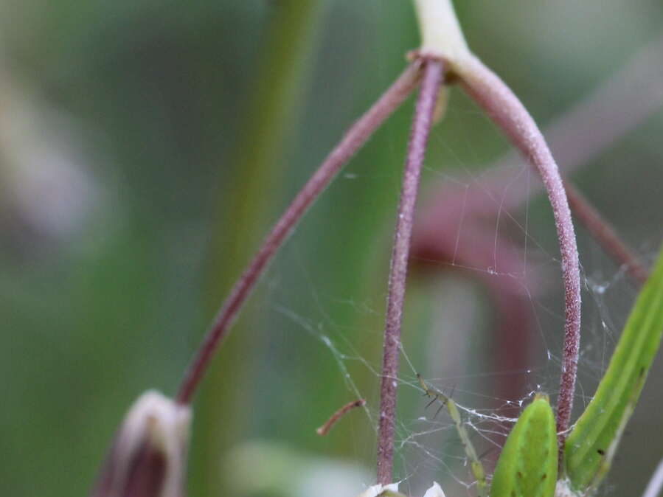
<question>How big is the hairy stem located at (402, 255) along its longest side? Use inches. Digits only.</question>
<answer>1.0</answer>
